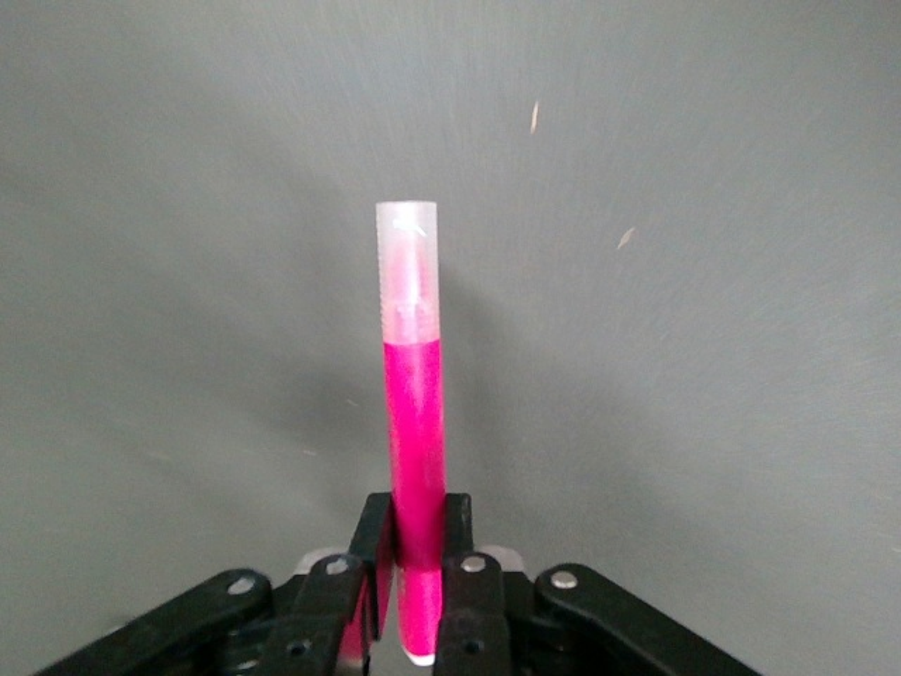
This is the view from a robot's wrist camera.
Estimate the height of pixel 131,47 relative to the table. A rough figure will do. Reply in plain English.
Relative to the table, the height of pixel 131,47 is 0 inches.
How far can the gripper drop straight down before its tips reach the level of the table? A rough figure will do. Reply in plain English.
The tool tip's height over the table is 3 inches.
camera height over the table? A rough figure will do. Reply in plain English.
The camera is 9 inches above the table.
